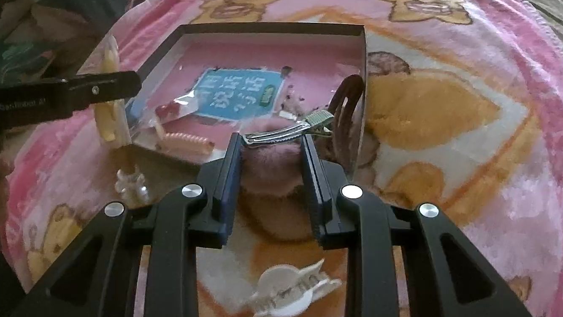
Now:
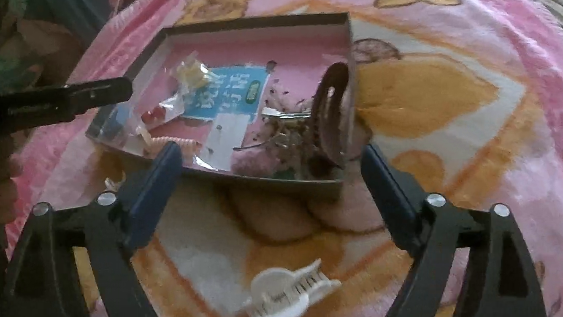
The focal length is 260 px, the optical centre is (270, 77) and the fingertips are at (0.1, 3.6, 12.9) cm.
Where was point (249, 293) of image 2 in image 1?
[254, 288]
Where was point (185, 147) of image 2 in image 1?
[197, 145]
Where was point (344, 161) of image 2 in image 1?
[353, 168]
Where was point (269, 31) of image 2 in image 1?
[285, 36]
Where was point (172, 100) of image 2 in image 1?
[187, 97]
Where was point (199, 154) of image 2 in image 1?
[211, 152]
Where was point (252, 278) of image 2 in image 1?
[259, 273]
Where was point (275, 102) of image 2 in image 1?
[291, 107]
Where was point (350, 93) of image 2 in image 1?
[362, 104]
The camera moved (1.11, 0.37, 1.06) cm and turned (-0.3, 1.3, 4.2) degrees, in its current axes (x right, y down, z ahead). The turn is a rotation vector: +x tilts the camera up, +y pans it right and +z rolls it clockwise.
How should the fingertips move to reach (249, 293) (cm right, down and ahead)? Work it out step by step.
Same point in image 1: (254, 288)
Lens distortion: too large to triangulate
Depth ~ 14.3 cm
Right of the camera ~ -1.6 cm
Down from the camera ~ 16.1 cm
Offset = (right, down, depth) - fingertips = (-1.6, 16.1, 14.3) - (0.1, 3.6, 12.9) = (-1.7, 12.5, 1.4) cm
Between the fingers? no
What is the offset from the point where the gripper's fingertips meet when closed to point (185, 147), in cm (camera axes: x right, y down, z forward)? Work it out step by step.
Same point in image 1: (197, 145)
Lens distortion: too large to triangulate
Depth ~ 24.3 cm
Right of the camera ~ -8.6 cm
Down from the camera ~ 6.9 cm
Offset = (right, down, depth) - fingertips = (-8.6, 6.9, 24.3) - (0.1, 3.6, 12.9) = (-8.7, 3.3, 11.4) cm
Between the fingers? no
